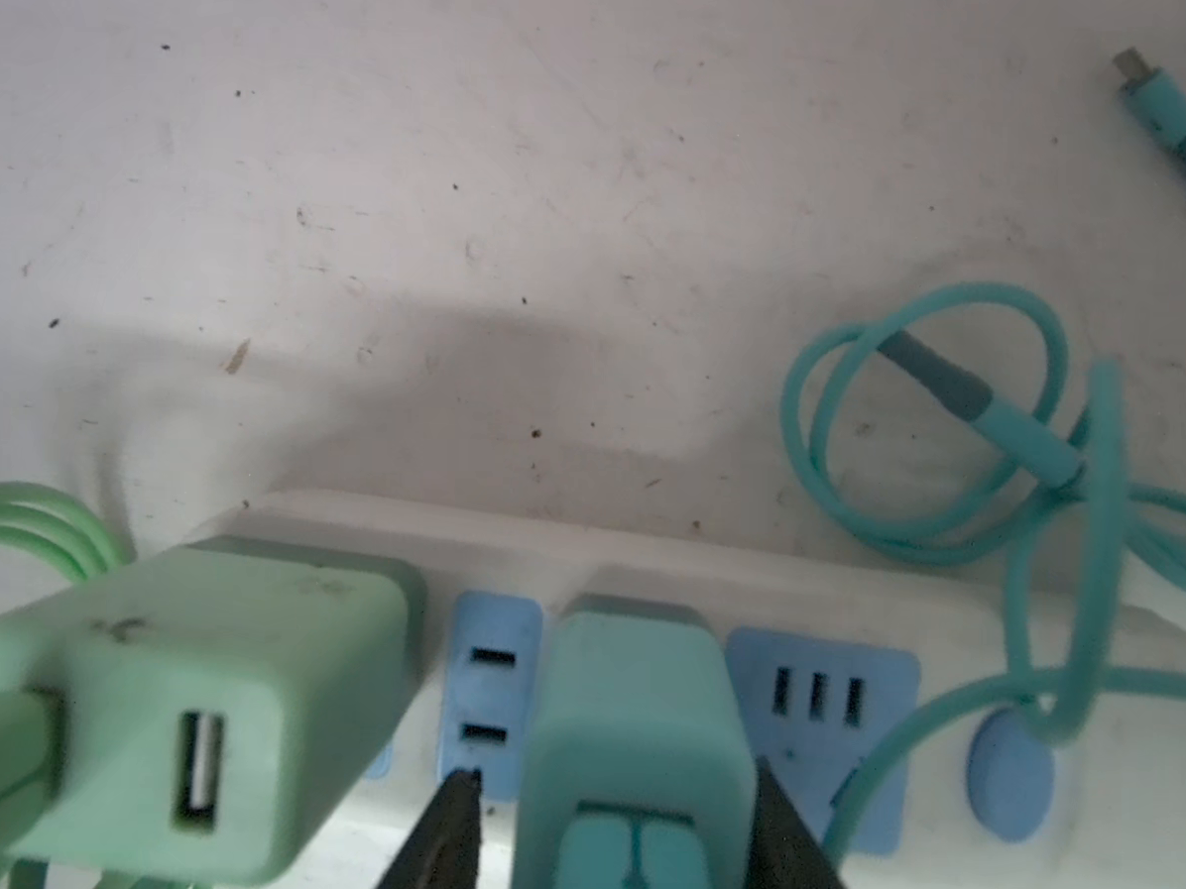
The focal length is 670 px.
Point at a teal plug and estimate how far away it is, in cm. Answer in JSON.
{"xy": [637, 780], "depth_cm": 7.3}
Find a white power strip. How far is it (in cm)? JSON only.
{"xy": [1113, 854], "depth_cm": 11.4}
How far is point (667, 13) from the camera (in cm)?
14.4
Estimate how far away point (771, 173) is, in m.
0.144
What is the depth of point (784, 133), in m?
0.144
